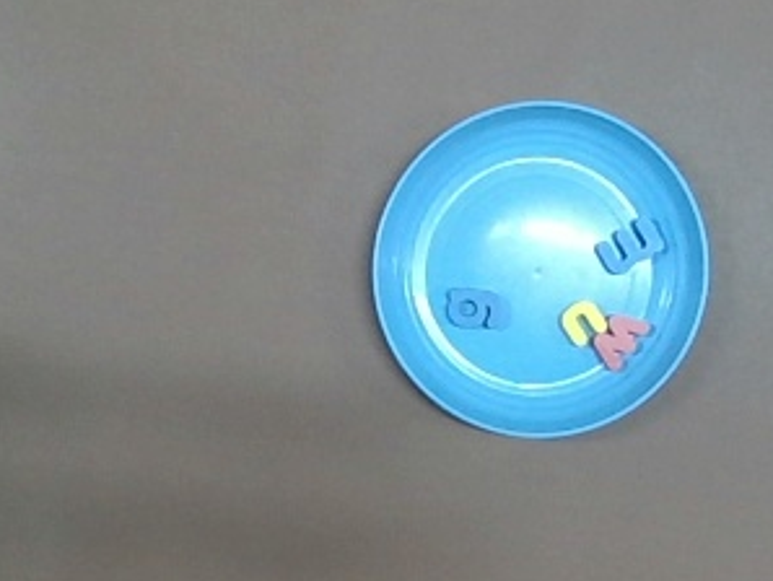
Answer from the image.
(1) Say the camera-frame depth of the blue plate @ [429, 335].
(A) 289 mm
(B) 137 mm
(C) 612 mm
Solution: C
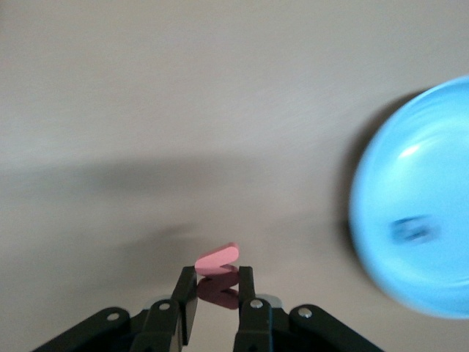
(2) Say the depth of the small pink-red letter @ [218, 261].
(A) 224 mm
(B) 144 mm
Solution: B
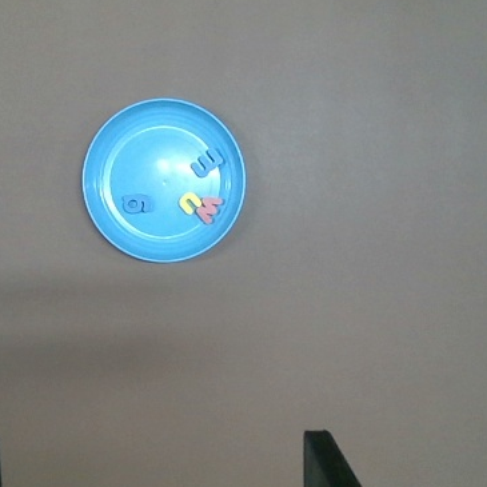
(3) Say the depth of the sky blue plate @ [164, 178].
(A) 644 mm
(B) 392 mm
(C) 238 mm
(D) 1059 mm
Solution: A
